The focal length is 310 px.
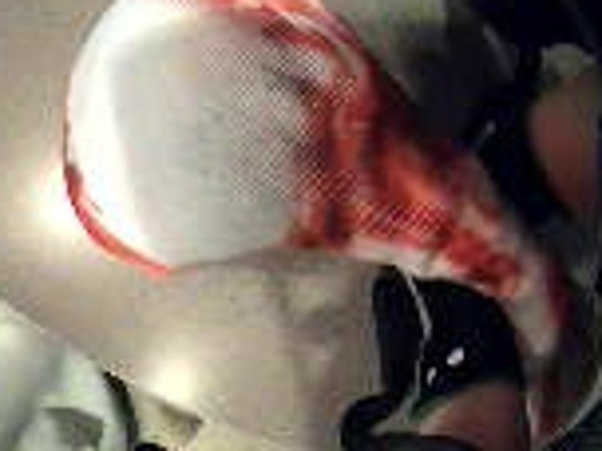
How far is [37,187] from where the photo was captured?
2.69 inches

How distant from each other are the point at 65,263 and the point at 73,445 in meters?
0.289

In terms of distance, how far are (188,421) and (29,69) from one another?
407 millimetres

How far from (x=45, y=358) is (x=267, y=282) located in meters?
0.313

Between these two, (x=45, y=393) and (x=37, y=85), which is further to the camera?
(x=45, y=393)

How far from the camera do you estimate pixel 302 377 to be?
94mm

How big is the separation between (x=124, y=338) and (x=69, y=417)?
27.5 centimetres

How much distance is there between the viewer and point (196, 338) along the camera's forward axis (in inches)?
3.41

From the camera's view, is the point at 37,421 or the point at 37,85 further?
the point at 37,421

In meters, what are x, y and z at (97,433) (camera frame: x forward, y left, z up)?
(0.238, 0.199, -0.236)

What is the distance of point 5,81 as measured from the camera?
0.059 m

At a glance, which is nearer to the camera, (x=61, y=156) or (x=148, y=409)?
(x=61, y=156)

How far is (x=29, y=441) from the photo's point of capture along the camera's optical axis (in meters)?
0.164

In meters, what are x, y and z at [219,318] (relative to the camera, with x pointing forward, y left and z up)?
(0.086, 0.022, -0.027)

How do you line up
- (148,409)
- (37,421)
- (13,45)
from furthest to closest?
(148,409), (37,421), (13,45)

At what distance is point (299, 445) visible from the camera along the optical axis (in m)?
0.103

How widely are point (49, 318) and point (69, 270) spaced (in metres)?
0.024

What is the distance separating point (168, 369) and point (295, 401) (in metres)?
0.044

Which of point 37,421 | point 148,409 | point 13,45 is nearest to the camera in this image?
point 13,45

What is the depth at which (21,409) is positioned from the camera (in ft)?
0.571

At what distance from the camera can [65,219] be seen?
0.236 feet

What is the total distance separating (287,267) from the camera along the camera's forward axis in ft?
0.278

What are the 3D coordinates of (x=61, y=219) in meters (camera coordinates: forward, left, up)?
(0.072, 0.068, 0.004)
